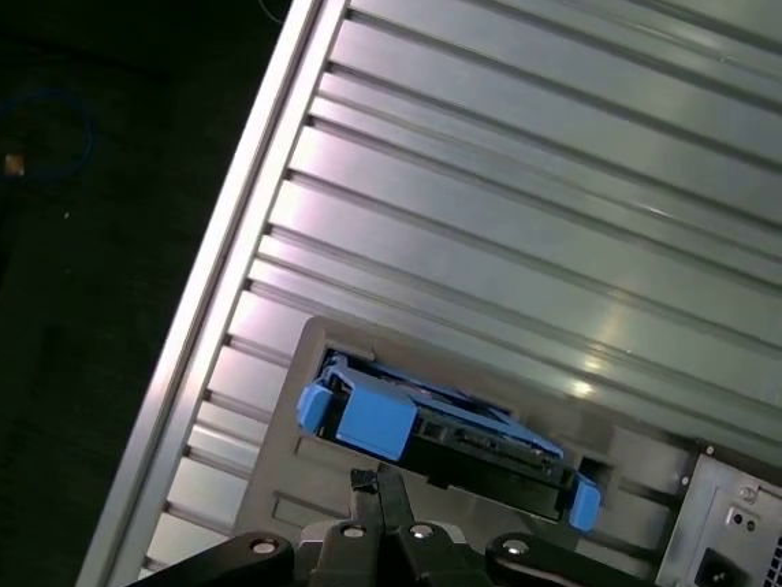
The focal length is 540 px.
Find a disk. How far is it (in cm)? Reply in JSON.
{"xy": [468, 441], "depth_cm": 21.0}
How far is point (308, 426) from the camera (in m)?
0.202
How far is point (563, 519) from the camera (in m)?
0.207
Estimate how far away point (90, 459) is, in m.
1.166
